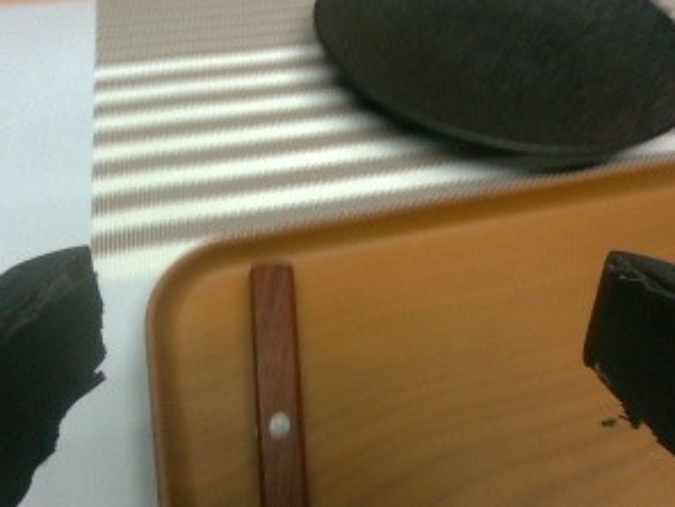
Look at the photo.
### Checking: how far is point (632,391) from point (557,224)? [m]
0.150 m

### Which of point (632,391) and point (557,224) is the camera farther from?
Point (557,224)

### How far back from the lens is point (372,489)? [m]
0.151 m

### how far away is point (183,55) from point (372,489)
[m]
0.251 m

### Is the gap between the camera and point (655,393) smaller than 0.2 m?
Yes

